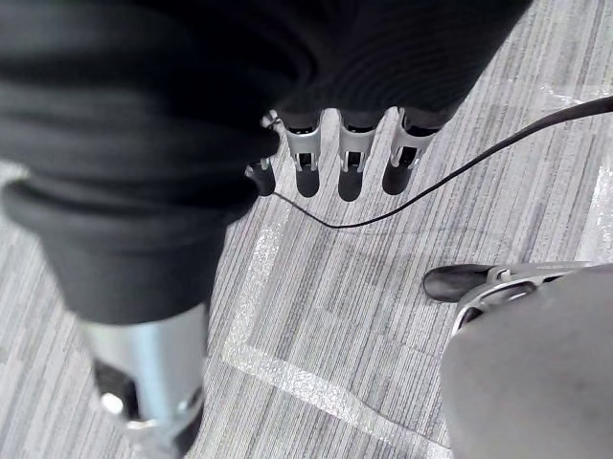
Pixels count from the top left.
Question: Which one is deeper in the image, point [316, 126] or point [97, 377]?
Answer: Point [316, 126].

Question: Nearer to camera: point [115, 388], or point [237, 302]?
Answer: Point [115, 388].

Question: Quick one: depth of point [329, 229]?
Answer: Roughly 60.2 cm.

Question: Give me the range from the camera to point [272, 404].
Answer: Roughly 59.0 cm.

